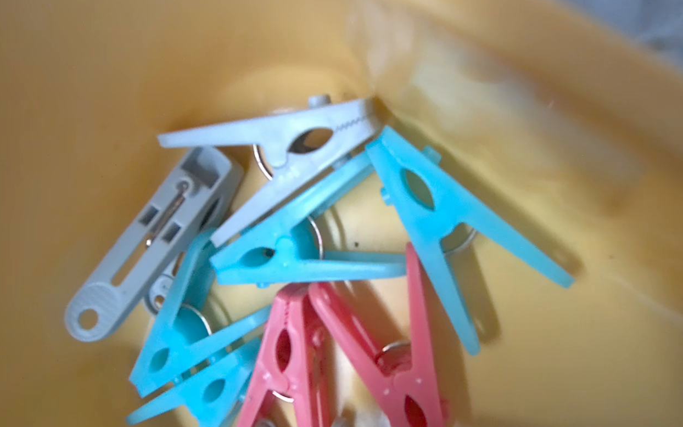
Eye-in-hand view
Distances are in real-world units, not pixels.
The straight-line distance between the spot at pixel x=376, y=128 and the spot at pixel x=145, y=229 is 7 cm.
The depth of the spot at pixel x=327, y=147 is 9 cm.
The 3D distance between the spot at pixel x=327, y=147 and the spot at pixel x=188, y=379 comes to 8 cm.
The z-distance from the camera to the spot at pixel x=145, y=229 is 10 cm.
